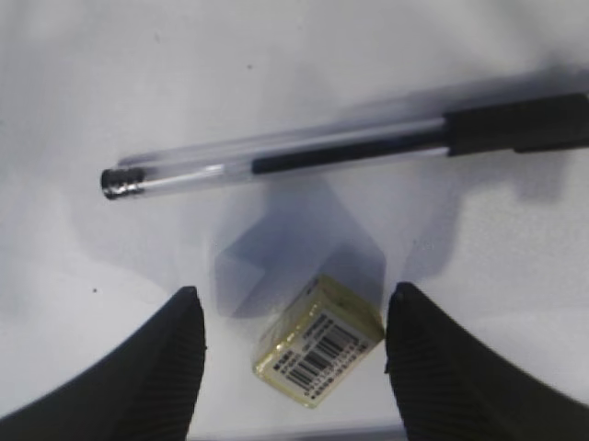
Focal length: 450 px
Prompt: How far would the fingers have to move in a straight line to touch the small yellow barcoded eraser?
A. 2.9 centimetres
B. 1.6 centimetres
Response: B

